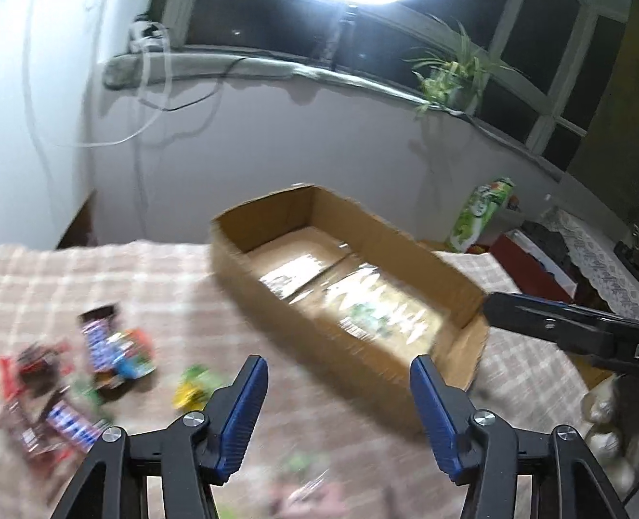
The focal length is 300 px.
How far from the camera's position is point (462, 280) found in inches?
11.61

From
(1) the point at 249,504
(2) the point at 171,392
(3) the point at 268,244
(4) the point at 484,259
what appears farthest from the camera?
(4) the point at 484,259

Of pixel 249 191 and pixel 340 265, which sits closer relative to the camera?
pixel 340 265

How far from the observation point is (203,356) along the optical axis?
0.727ft

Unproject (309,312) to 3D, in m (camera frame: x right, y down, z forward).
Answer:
(-0.010, 0.051, 0.281)

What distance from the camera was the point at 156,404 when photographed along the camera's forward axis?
0.582ft

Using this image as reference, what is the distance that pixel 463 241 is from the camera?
2.991 ft

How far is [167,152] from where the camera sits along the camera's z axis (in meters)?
0.59

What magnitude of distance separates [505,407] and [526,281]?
635 mm

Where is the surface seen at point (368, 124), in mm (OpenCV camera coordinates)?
(113, -330, 664)

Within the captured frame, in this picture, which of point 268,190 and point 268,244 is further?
point 268,190

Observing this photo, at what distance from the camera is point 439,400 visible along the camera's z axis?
0.08 meters

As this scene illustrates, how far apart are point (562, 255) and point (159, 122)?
1.36 m

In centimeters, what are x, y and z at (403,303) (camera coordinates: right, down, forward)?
(7.8, 4.0, 26.4)

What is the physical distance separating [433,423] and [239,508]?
151mm

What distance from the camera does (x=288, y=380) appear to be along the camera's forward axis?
0.23 m

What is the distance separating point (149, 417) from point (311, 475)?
12.5cm

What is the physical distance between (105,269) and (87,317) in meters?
0.07

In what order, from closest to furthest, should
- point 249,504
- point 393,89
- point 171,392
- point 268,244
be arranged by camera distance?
1. point 249,504
2. point 171,392
3. point 268,244
4. point 393,89

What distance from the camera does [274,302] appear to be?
22.0 centimetres

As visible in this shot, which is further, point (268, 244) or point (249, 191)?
point (249, 191)

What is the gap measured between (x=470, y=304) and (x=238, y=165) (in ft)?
1.91

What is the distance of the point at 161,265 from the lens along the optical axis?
0.28 meters
